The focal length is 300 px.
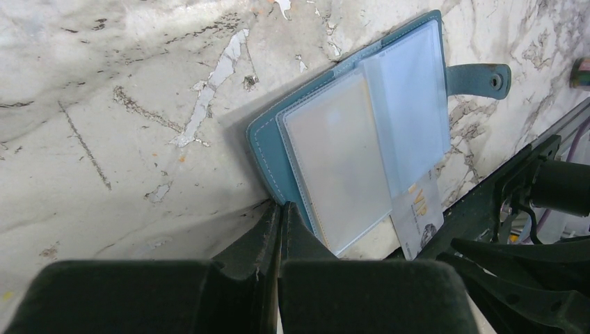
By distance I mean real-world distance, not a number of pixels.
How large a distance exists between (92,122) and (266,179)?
0.07 metres

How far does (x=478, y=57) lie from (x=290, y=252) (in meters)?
0.25

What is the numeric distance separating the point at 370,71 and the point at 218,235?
0.11m

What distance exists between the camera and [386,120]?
0.18 m

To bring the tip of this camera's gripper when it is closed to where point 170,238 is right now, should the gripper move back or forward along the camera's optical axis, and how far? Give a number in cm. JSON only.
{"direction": "back", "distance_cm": 2.6}

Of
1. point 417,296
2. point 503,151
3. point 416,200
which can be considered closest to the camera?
point 417,296

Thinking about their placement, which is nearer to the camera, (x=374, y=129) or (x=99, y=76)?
(x=99, y=76)

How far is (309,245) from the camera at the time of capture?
0.09m

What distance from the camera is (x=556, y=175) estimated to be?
0.36 m

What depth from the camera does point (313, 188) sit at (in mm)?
156

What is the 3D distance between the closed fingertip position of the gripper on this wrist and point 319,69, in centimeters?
7.1

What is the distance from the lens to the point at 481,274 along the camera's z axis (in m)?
0.22

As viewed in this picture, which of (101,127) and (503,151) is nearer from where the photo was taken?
(101,127)

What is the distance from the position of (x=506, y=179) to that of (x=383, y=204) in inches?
9.05

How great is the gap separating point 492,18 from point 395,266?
0.974 ft

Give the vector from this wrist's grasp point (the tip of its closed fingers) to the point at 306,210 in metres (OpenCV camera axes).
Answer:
(0.012, 0.002, 0.007)

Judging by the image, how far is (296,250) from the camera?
0.282 ft

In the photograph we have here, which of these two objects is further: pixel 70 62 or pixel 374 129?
pixel 374 129

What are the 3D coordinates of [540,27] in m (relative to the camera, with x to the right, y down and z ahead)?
(0.255, -0.151, 0.314)

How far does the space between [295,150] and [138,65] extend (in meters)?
0.07

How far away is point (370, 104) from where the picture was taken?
0.17m

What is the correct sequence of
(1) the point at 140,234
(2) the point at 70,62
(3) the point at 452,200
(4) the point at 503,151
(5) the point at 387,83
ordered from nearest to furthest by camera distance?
1. (2) the point at 70,62
2. (1) the point at 140,234
3. (5) the point at 387,83
4. (3) the point at 452,200
5. (4) the point at 503,151

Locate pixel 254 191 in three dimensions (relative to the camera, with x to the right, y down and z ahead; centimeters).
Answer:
(-2.1, 1.0, 14.3)

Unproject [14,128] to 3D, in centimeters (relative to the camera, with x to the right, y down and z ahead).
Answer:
(-8.3, -1.2, 8.7)

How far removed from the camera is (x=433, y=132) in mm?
213

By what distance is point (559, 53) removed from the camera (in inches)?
14.47

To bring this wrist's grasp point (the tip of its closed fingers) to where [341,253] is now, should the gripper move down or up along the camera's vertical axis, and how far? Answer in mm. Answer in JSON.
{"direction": "down", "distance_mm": 32}
